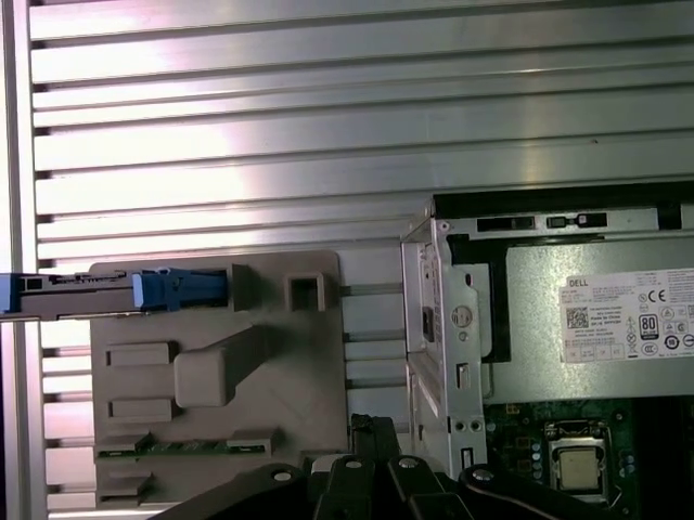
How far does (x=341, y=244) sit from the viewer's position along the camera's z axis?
37.0 centimetres

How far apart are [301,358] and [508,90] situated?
29.0 cm

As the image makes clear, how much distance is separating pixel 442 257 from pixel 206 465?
0.945 ft

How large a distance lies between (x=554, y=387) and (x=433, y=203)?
0.351 feet

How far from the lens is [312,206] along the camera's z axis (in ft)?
1.219

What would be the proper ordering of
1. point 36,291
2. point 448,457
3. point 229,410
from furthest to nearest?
point 229,410 > point 36,291 > point 448,457

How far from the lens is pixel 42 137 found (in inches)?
15.06

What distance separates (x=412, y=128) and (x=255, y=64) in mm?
150

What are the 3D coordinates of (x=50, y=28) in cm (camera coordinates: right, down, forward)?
(-26.9, -21.5, 38.5)

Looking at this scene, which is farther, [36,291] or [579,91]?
[579,91]

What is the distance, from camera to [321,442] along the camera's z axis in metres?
0.358

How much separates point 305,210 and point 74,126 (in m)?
0.224

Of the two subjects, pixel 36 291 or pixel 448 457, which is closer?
pixel 448 457

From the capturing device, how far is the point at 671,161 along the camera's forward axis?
0.362 meters

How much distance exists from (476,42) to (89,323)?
417 millimetres

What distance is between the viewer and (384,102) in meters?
0.372

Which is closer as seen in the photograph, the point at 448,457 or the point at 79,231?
the point at 448,457

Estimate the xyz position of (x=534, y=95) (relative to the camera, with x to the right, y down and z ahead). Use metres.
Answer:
(0.161, -0.147, 0.368)

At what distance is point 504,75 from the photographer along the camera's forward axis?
36.9cm

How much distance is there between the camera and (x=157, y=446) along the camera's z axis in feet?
1.151

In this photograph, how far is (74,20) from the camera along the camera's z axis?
15.12 inches

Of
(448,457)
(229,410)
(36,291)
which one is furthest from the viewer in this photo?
(229,410)

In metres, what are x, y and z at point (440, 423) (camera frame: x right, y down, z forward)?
(0.046, 0.077, 0.209)
